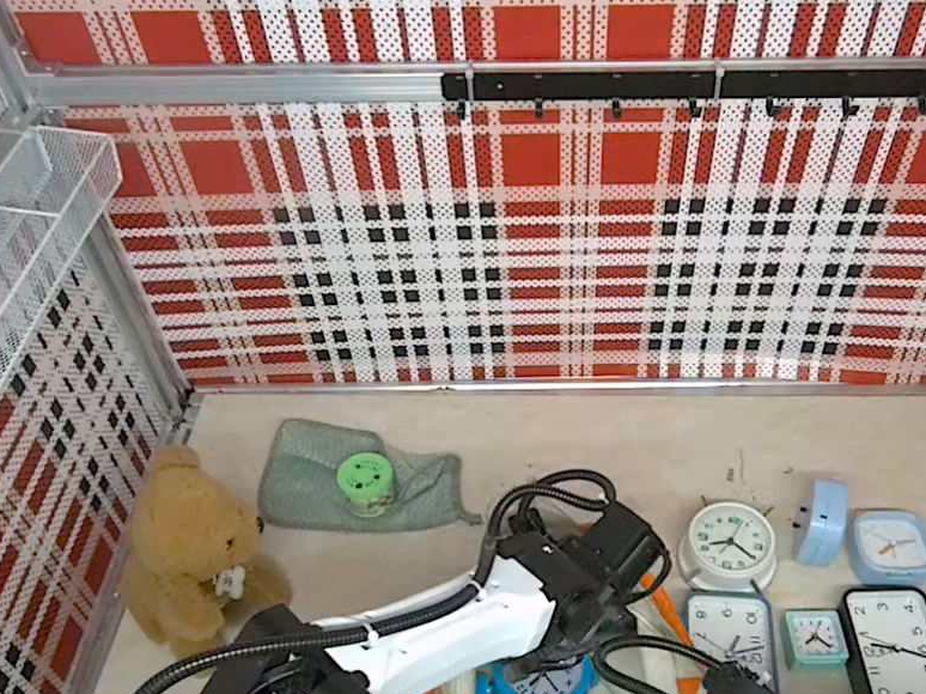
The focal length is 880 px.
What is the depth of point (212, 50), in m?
0.903
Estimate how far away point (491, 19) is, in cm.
87.9
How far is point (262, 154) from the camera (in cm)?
99.8
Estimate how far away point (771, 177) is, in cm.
103.3
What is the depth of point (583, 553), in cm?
71.7
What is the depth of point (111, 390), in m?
1.122
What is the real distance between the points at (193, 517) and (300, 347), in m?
0.438
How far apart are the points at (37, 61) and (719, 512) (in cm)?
86.9
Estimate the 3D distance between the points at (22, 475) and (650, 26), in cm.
79.8
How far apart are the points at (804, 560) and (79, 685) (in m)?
0.849
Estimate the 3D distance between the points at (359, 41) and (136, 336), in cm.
50.1
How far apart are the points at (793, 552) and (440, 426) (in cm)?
50.1
